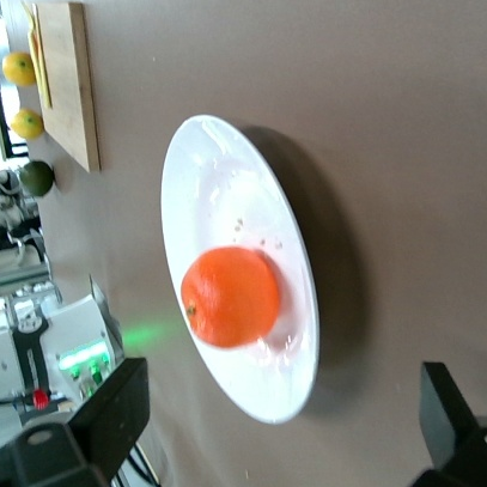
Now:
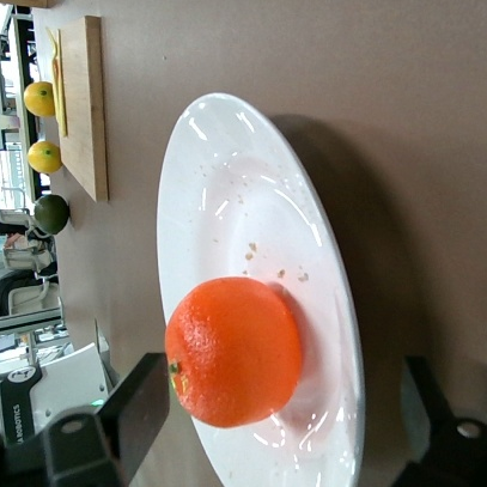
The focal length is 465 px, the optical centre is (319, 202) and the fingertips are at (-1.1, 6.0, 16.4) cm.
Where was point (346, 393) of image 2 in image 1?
[308, 324]
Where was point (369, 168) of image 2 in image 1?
[321, 173]
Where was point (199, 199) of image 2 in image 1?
[195, 185]
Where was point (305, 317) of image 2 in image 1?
[281, 273]
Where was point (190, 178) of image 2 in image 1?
[188, 170]
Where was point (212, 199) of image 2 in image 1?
[206, 185]
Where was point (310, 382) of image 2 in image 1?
[285, 317]
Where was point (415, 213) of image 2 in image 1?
[350, 205]
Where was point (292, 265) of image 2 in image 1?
[270, 236]
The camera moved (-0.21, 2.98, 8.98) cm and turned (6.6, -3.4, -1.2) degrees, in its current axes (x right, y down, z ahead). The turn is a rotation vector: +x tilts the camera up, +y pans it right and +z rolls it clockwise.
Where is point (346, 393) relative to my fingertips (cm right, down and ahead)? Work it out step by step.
In image 1: (308, 324)
Lens distortion: small
Without the rotation = (308, 324) rotated by (-6.6, 3.4, 1.2) degrees = (333, 383)
Disparity in x = 333 - 346 = -13 px
Pixels from centre = 333 - 319 = 14 px
Depth = (focal length × move right - pixels from centre × move ahead) / disparity = (465 × (-0.21) - 14 × 8.98) / (-13) = (-97.65 - 125.72) / (-13) = -223.37 / (-13) = 17.2 cm
Right of the camera = (x - centre x) × depth / focal length = (346 - 319) × 17.2 / 465 = 1.0 cm
Down from the camera = (y - centre y) × depth / focal length = (393 - 202) × 17.2 / 465 = 7.1 cm
Offset = (right, down, depth) - fingertips = (1.0, 7.1, 17.2) - (-1.1, 6.0, 16.4) = (2.1, 1.1, 0.8) cm
Would the fingertips close on that exact spot? maybe
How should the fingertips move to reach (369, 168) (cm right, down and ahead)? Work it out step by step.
In image 1: (321, 173)
Lens distortion: small
Without the rotation = (321, 173) rotated by (-6.6, 3.4, 1.2) degrees = (349, 227)
Disparity in y = 227 - 168 = 59 px
Pixels from centre = 227 - 202 = 25 px
Depth = (focal length × move down - pixels from centre × move ahead) / disparity = (465 × 2.98 - 25 × 8.98) / 59 = (1385.7 - 224.5) / 59 = 1161.2 / 59 = 19.7 cm
Right of the camera = (x - centre x) × depth / focal length = (369 - 319) × 19.7 / 465 = 2.1 cm
Down from the camera = (y - centre y) × depth / focal length = (168 - 202) × 19.7 / 465 = -1.4 cm
Offset = (right, down, depth) - fingertips = (2.1, -1.4, 19.7) - (-1.1, 6.0, 16.4) = (3.2, -7.4, 3.3) cm
Would the fingertips close on that exact spot? no
